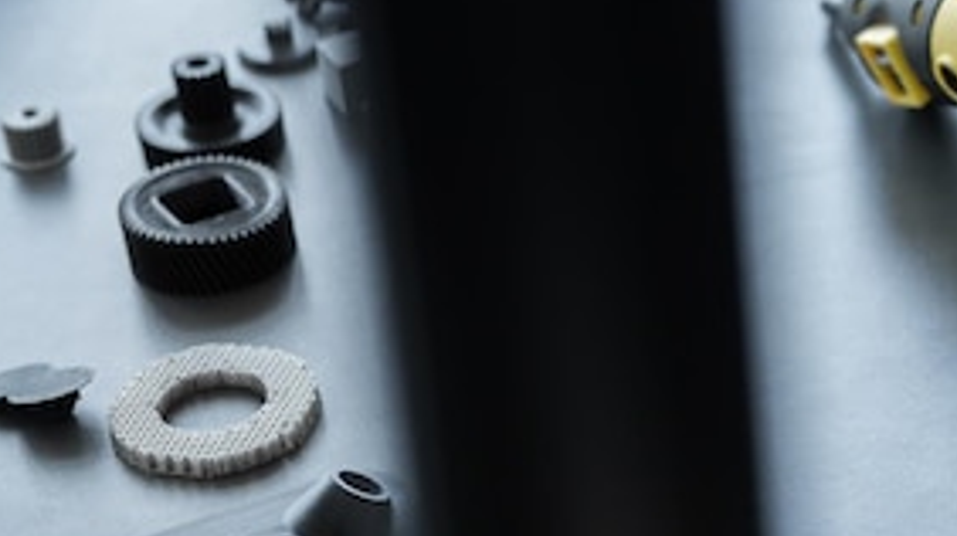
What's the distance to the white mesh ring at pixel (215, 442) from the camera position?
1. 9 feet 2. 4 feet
2
